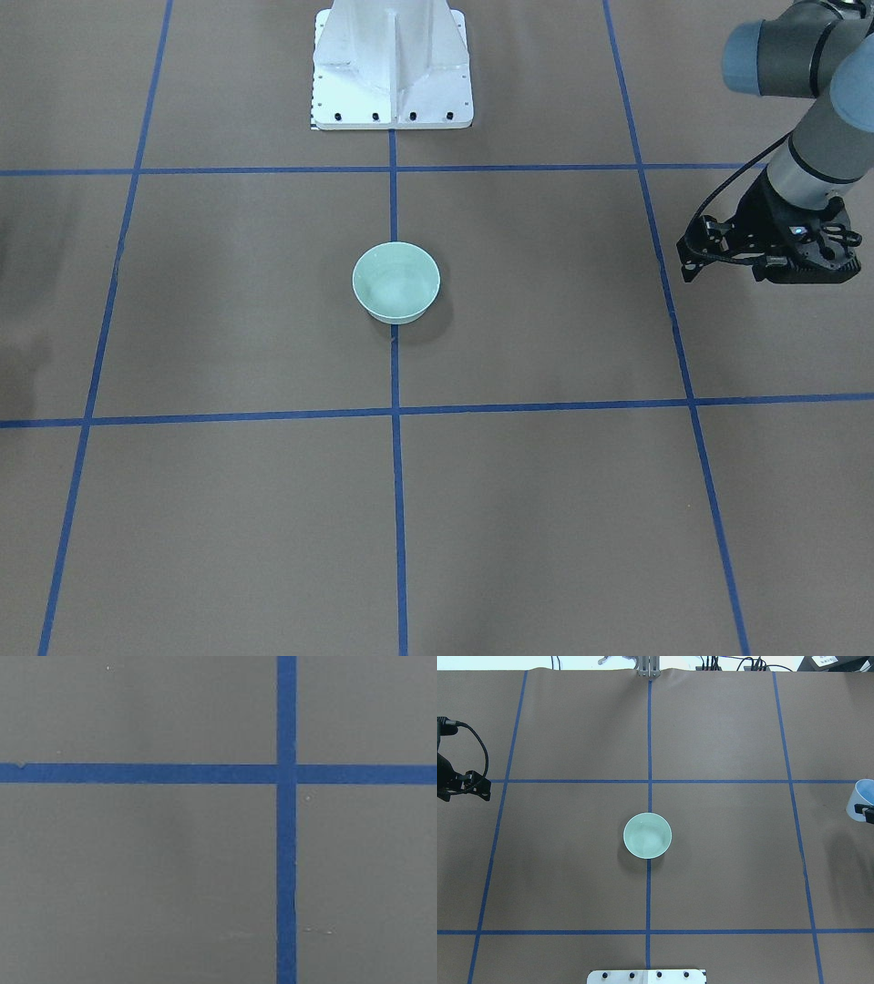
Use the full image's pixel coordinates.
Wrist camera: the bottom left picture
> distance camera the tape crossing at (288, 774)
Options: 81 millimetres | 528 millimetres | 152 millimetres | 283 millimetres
283 millimetres
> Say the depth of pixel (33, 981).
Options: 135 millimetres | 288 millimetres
288 millimetres
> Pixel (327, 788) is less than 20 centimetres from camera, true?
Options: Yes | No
No
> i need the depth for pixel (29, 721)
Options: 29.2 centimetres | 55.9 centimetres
29.2 centimetres
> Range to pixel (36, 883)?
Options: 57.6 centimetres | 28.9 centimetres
28.9 centimetres
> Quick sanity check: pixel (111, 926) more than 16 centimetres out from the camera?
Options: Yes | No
Yes
